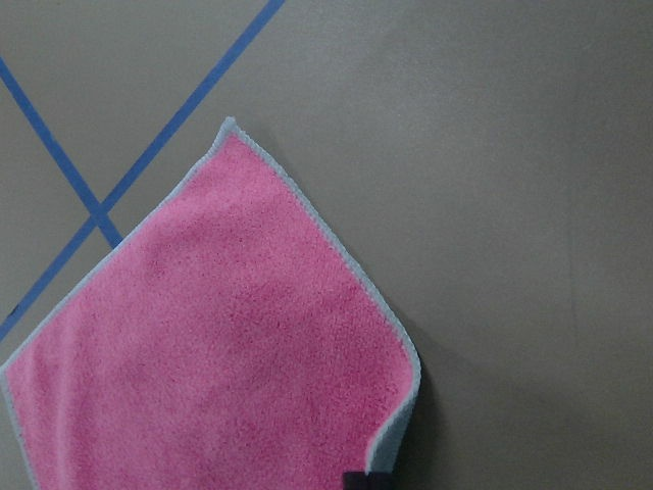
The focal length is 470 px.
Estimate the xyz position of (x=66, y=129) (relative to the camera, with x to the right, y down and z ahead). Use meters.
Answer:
(-0.192, -0.084, 0.346)

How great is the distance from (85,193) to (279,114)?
0.15m

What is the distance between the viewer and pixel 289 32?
0.28 metres

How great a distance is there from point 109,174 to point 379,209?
0.19 metres

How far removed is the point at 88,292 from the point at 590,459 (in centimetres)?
28.5

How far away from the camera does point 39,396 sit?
0.30 metres

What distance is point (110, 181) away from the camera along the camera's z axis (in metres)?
0.32

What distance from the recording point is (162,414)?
257 millimetres

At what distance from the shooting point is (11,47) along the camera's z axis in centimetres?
39.9

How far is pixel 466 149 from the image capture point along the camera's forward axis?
0.22m

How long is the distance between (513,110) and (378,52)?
8.0 centimetres

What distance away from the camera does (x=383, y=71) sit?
25.0 centimetres

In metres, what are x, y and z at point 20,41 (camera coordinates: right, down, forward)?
(-0.258, -0.171, 0.395)

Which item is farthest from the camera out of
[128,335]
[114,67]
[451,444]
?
[114,67]

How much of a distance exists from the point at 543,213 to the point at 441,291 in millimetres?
55

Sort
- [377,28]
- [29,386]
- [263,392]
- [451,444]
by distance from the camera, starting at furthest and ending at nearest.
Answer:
[29,386]
[377,28]
[263,392]
[451,444]

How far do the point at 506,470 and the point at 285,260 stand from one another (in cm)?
13.7

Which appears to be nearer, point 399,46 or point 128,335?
point 399,46

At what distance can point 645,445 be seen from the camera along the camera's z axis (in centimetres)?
17.4

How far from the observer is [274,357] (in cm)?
23.6

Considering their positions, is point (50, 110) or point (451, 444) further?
point (50, 110)

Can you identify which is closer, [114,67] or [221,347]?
[221,347]

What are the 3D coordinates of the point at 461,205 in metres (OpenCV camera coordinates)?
(0.063, -0.017, 0.219)
